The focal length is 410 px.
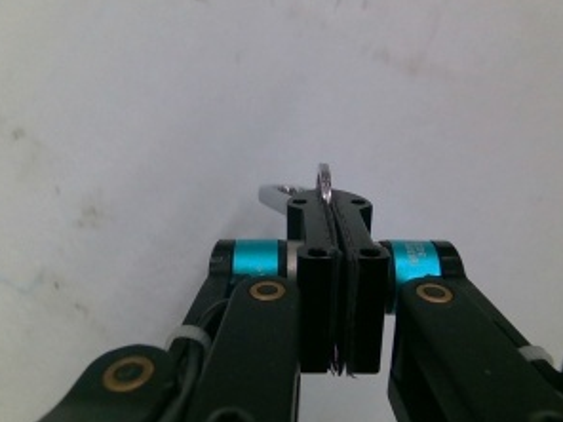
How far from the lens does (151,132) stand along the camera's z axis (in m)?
0.199

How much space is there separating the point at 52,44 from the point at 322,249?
0.201 meters

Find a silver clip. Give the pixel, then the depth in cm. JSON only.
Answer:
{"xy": [276, 196], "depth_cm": 19.0}

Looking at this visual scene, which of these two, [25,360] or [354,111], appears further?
[354,111]

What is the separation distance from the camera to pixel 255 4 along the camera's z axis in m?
0.220

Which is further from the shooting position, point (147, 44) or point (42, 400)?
point (147, 44)

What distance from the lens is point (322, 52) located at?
214mm

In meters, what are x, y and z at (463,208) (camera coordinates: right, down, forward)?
(0.088, -0.001, 0.198)

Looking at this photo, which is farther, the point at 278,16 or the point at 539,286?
the point at 278,16

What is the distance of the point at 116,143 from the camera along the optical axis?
19.7 centimetres

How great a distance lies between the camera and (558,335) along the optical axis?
18.5cm

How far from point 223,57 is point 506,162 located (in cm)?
15.3

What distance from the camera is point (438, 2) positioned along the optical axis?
22.6 cm

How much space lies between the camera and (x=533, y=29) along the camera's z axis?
0.739 feet

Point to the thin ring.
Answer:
(324, 179)

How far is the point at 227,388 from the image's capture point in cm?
5.3

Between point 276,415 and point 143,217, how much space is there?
154 mm

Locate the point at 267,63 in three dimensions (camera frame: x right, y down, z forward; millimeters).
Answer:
(-7, -76, 211)

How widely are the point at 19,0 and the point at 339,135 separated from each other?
18.3cm
